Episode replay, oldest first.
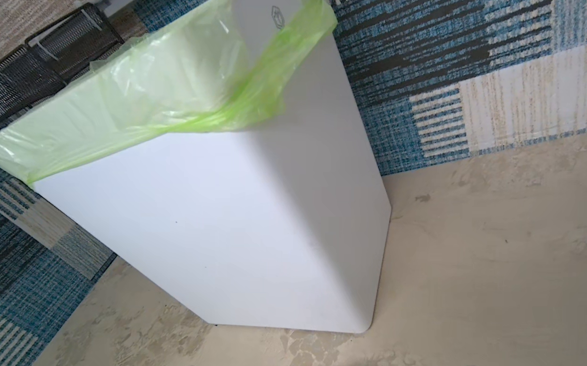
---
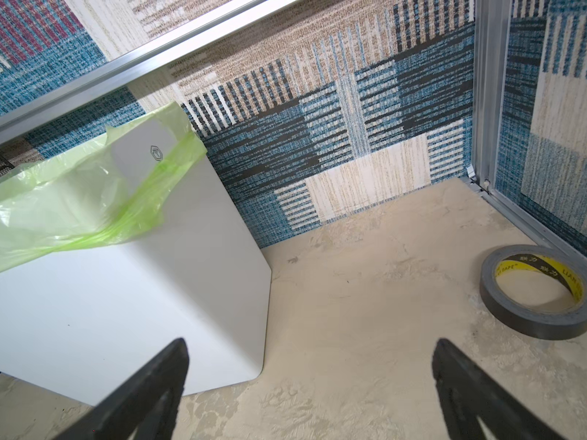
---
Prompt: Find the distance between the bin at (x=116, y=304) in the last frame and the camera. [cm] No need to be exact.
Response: 25

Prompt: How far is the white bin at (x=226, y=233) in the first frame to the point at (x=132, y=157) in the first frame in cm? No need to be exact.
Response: 9

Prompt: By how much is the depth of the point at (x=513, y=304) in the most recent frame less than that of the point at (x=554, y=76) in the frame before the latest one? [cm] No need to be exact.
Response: 12

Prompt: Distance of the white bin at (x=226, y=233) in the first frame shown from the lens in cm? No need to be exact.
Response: 28

